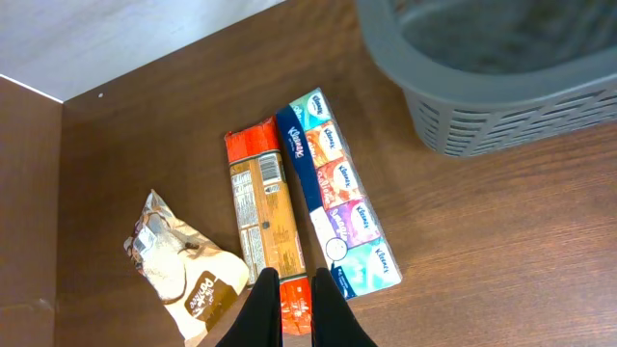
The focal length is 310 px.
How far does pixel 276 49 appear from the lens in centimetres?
53.9

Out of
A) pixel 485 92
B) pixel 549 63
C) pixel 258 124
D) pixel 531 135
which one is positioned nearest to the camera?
pixel 485 92

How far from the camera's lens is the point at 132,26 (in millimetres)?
543

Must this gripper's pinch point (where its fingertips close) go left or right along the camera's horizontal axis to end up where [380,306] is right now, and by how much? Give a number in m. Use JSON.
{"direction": "right", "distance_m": 0.091}

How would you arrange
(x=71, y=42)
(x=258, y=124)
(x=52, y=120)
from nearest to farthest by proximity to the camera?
(x=258, y=124), (x=71, y=42), (x=52, y=120)

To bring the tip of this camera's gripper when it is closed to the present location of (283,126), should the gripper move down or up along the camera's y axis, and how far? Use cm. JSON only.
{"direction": "up", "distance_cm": 10.0}

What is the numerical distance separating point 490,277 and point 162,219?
0.47 metres

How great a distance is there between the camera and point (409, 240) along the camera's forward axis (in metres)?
0.40

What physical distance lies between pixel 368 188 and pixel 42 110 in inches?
26.53

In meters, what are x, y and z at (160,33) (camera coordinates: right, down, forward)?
(-0.273, -0.259, 0.569)

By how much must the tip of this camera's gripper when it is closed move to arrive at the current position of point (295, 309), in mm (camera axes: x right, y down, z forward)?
(-17, 141, 306)

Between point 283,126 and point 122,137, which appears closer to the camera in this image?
point 283,126

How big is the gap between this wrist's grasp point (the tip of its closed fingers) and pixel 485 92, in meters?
0.15

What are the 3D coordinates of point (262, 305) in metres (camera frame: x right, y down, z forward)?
(-0.010, 0.029, 0.069)

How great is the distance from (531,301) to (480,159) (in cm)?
17.2

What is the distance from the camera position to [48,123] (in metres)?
0.64

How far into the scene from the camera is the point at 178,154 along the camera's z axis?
55.0 centimetres

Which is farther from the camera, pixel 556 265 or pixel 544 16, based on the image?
pixel 544 16

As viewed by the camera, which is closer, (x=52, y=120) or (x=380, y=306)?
(x=380, y=306)

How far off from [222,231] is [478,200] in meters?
0.36

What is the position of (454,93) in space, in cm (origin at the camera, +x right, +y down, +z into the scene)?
(8.1, -4.6, 17.4)

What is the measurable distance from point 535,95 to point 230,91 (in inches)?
18.70

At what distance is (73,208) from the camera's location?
1.957 ft

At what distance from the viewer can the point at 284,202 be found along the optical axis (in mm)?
438

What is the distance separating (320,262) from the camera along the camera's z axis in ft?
1.41

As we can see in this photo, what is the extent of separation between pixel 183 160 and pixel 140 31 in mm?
247

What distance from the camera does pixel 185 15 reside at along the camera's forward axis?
21.56 inches
